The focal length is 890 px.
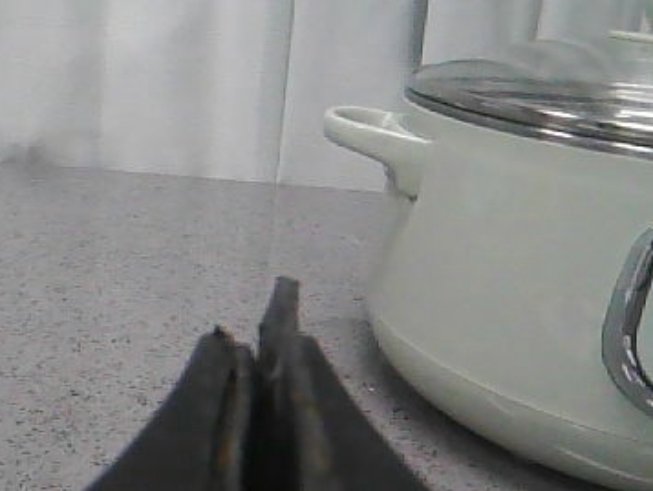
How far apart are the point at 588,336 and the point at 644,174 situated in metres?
0.058

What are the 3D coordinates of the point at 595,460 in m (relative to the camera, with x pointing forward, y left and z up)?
(0.330, -0.094, -0.075)

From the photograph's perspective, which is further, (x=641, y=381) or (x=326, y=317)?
(x=326, y=317)

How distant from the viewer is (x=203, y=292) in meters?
0.514

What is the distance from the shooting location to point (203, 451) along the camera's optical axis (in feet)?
0.271

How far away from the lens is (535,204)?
1.060 ft

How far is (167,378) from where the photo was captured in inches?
15.88

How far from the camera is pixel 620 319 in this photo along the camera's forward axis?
309 mm

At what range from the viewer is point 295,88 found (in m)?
0.771

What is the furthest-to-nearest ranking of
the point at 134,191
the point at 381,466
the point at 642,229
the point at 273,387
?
the point at 134,191
the point at 642,229
the point at 273,387
the point at 381,466

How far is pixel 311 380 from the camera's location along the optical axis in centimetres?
10.1

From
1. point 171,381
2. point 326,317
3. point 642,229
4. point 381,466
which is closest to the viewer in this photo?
point 381,466

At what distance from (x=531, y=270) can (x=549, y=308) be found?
15 mm

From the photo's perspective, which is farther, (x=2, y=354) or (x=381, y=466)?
(x=2, y=354)

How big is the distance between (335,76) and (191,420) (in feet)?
2.298

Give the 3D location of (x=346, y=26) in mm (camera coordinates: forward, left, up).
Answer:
(758, -17, 186)

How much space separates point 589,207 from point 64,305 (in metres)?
0.282

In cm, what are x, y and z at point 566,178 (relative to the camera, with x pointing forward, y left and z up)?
(31.5, -8.2, 2.3)

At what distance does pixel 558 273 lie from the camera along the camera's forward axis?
320mm

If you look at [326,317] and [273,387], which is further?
[326,317]

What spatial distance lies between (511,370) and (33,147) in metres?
0.550

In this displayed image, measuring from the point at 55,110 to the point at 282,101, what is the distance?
196mm

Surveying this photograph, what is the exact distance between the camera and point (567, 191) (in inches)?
12.41
